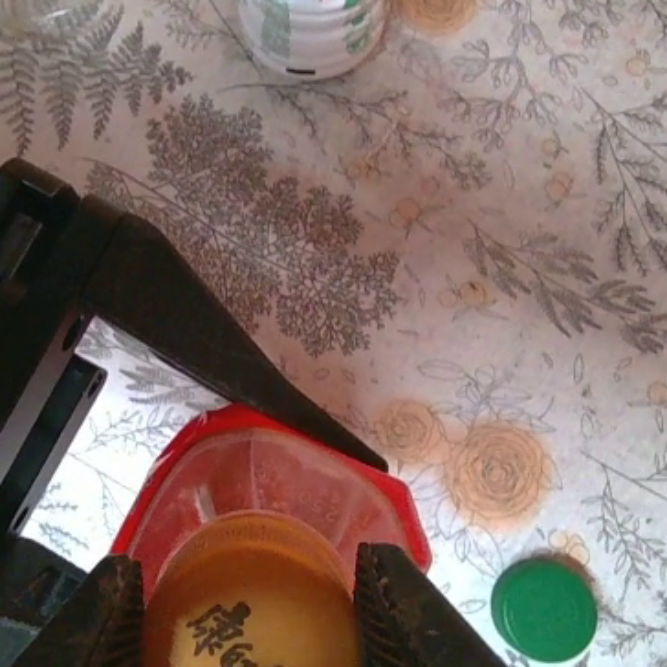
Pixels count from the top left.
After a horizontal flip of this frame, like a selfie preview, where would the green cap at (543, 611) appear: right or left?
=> Left.
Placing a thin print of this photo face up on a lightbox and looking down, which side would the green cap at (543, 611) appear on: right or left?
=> Right.
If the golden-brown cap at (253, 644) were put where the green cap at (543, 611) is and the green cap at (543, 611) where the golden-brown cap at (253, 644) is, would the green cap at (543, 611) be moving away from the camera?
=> No.
